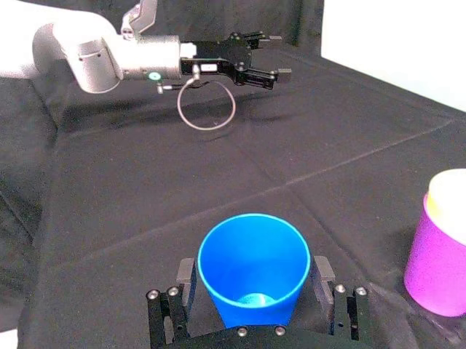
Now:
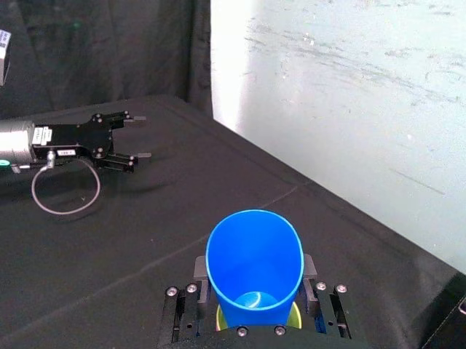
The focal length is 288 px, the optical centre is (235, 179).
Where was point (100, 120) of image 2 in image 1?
[238, 38]
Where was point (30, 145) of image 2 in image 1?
[179, 57]
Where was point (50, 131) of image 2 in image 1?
[194, 46]
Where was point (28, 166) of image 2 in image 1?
[170, 86]
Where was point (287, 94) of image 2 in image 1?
[418, 32]
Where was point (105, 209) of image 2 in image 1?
[237, 133]
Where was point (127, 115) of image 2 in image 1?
[262, 34]
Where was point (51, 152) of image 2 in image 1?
[196, 66]
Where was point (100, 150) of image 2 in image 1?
[241, 63]
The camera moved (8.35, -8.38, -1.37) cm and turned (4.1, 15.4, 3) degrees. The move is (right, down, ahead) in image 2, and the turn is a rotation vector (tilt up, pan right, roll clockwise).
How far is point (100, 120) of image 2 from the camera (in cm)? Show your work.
In image 1: (238, 38)
Lens distortion: small
With the camera's turn undone = (238, 38) rotated by (-4.1, -15.4, -3) degrees = (153, 60)
Shift in y = 60 - 120 = -60 px
Pixels from centre = 60 - 179 = -119 px
Depth = (focal length * move down - pixels from centre * move ahead) / shift = (288 * (-8.38) - (-119) * (-1.37)) / (-60) = (-2413.44 - 163.03) / (-60) = -2576.47 / (-60) = 42.9 cm
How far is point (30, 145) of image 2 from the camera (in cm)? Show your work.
In image 1: (179, 57)
Lens distortion: small
With the camera's turn undone = (179, 57) rotated by (-4.1, -15.4, -3) degrees = (88, 76)
Shift in y = 76 - 145 = -69 px
Pixels from centre = 76 - 179 = -103 px
Depth = (focal length * move down - pixels from centre * move ahead) / shift = (288 * (-8.38) - (-103) * (-1.37)) / (-69) = (-2413.44 - 141.11) / (-69) = -2554.55 / (-69) = 37.0 cm
